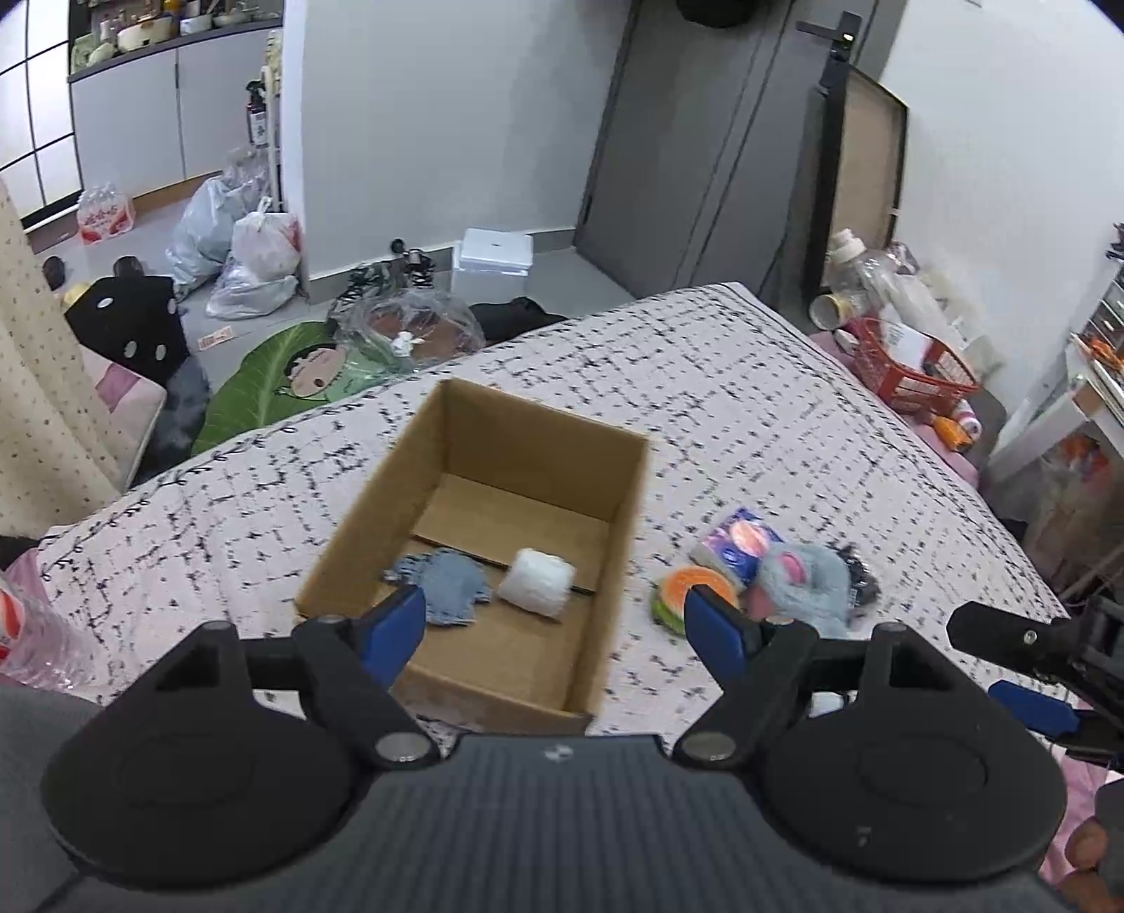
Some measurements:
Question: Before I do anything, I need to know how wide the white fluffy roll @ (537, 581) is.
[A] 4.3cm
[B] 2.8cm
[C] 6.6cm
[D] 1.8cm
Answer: A

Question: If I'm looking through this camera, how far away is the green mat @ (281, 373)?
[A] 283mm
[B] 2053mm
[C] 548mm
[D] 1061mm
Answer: D

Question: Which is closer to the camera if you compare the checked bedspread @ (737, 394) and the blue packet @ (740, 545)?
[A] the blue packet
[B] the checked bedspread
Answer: A

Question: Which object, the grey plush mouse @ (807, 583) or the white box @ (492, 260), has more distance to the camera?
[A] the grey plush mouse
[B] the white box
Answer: B

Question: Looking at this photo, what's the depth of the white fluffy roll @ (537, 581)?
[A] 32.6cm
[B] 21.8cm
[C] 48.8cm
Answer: A

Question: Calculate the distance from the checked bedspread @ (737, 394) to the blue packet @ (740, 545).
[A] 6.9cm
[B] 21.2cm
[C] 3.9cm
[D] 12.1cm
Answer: B

